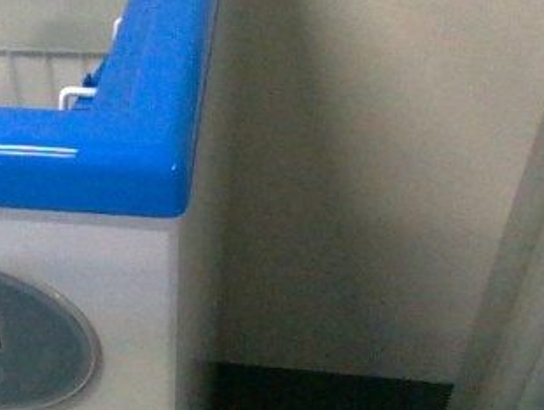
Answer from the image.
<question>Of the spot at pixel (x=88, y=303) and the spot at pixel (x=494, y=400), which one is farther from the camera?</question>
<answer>The spot at pixel (x=494, y=400), by depth.</answer>
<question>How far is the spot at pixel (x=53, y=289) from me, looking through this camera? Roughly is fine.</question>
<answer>Roughly 24 cm.</answer>
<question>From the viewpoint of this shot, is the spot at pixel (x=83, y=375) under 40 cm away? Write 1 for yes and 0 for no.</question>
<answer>1</answer>
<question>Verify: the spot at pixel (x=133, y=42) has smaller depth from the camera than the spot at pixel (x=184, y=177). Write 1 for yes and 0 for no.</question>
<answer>0</answer>
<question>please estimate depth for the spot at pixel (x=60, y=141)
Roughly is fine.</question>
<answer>That's 22 cm.</answer>
